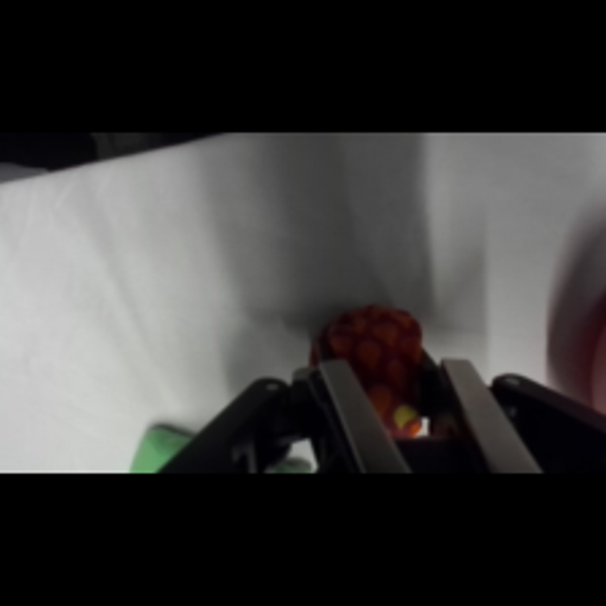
> Tell me: the red ball seen at (371, 342) or point (480, 206), which is nearer the camera?
The red ball seen at (371, 342)
> Can you estimate how far point (547, 290) is from the red ball seen at (371, 342)? Measure in cm.
Approximately 10.5 cm
> Camera-to-point (515, 182) range? Measure in cm.
Approximately 15.6 cm
> Please estimate how far point (515, 182) lies from point (566, 277). Measure in cm.
Approximately 5.7 cm
> depth from camera for point (79, 325)
Measure in cm.
Approximately 16.6 cm
